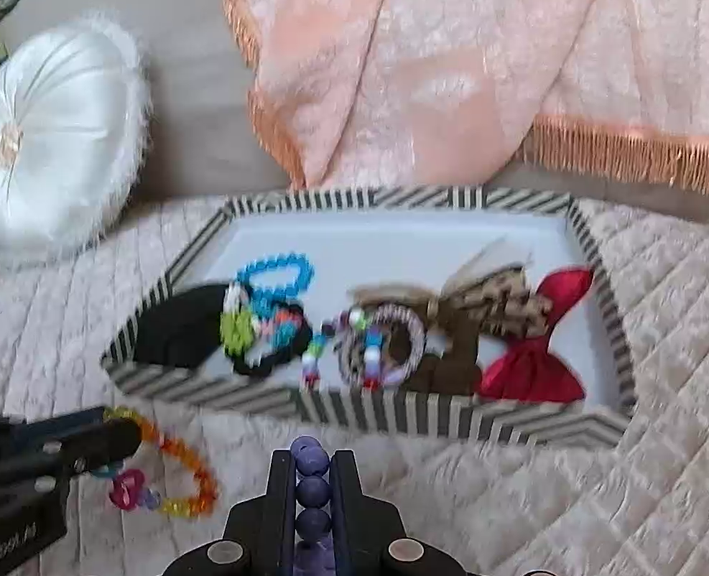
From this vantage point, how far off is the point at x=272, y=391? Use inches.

I'd estimate 9.0 inches.

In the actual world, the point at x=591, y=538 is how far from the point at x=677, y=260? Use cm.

Best guess: 27.7 centimeters.

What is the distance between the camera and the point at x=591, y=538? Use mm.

It's 164 millimeters away.

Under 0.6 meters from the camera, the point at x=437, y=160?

Yes

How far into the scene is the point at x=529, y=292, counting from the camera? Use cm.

Close to 24.6 centimeters.

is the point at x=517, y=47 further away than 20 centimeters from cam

Yes

